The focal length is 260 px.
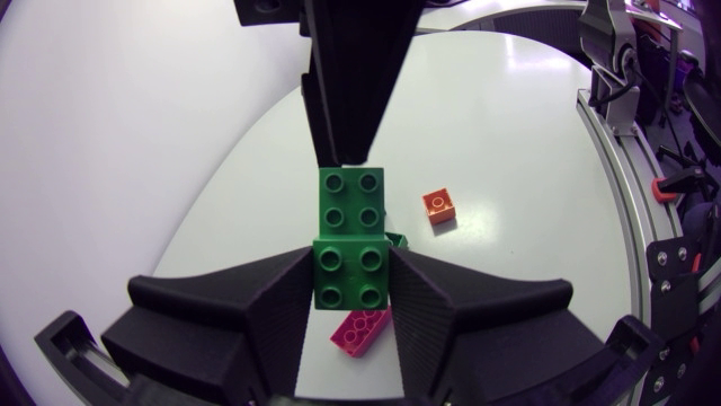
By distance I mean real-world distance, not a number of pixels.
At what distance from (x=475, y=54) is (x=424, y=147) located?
358 millimetres

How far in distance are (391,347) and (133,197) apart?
2.123 ft

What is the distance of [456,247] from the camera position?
9.95 inches

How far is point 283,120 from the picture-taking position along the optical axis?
70.1 cm

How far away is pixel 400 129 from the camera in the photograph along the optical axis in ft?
1.43

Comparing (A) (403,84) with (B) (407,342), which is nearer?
(B) (407,342)

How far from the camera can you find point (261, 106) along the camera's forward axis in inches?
34.14

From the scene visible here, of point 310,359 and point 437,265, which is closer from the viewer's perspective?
point 437,265

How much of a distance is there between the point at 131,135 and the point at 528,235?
2.619ft

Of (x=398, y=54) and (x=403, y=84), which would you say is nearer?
(x=398, y=54)

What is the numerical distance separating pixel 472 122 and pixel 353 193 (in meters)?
0.34

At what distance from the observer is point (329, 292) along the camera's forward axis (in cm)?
10.2

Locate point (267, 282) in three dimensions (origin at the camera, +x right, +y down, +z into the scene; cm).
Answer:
(-1.9, 2.3, 5.5)

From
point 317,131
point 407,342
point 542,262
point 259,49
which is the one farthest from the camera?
point 259,49

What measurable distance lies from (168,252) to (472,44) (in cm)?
96.8

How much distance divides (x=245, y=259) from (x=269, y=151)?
0.979 ft

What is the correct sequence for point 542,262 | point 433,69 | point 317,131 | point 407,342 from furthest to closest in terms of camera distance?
1. point 433,69
2. point 542,262
3. point 317,131
4. point 407,342

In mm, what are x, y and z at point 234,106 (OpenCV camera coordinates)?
(-376, -254, 764)

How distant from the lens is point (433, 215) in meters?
0.27

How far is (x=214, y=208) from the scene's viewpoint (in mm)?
540

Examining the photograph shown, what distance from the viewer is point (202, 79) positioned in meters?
0.65

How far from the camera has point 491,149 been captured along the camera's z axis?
319 mm

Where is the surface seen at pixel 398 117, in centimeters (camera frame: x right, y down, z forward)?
(9.4, -12.3, 46.4)
